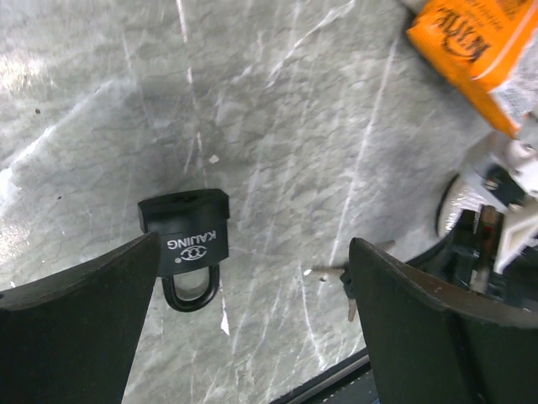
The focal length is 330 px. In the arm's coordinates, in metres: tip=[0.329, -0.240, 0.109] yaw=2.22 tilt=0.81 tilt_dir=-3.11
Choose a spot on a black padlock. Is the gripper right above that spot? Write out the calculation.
Black padlock: at (189, 219)
Spot straight below the gripper: (201, 208)
Gap right in the picture ≈ -0.008 m
Gap up in the picture ≈ -0.005 m
Picture right, in the arm's axes = (cos(yaw), sin(yaw)) = (cos(2.22), sin(2.22)) = (-0.605, 0.797)
Picture up, in the arm's axes = (-sin(yaw), cos(yaw)) = (-0.797, -0.605)
Move = gap right × picture right + gap up × picture up = -0.008 × (-0.605, 0.797) + (-0.005) × (-0.797, -0.605) = (0.009, -0.003) m
Goal = tip + move = (0.329, -0.240) + (0.009, -0.003) = (0.338, -0.243) m
Distance to move = √(0.009² + (-0.003)²) = 0.009 m
Lined up (within 0.02 m)? 0.009 < 0.02, so yes
